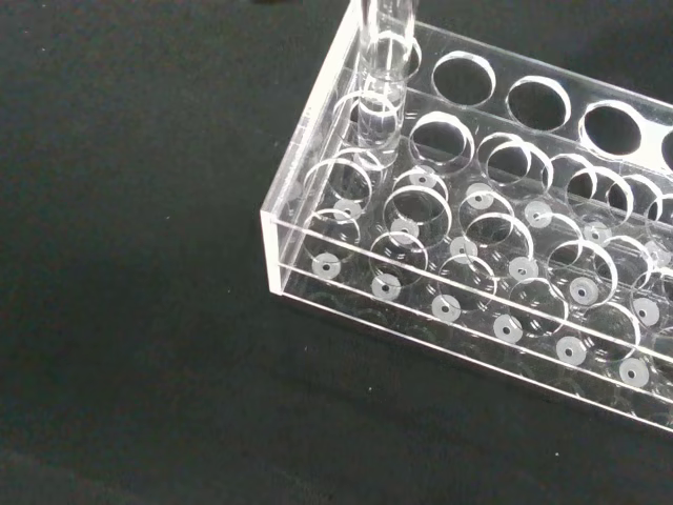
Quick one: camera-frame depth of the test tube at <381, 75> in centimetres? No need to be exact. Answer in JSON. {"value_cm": 20}
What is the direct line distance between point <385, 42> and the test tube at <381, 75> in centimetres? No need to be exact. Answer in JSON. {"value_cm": 1}
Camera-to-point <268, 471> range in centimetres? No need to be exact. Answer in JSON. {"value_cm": 22}
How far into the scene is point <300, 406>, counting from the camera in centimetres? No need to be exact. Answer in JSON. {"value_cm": 23}
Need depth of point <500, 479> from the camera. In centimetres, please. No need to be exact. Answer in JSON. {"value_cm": 23}
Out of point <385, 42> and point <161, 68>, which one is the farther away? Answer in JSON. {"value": "point <161, 68>"}
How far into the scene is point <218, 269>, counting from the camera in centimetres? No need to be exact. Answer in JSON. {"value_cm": 25}
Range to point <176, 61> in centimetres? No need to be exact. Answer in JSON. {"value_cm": 28}
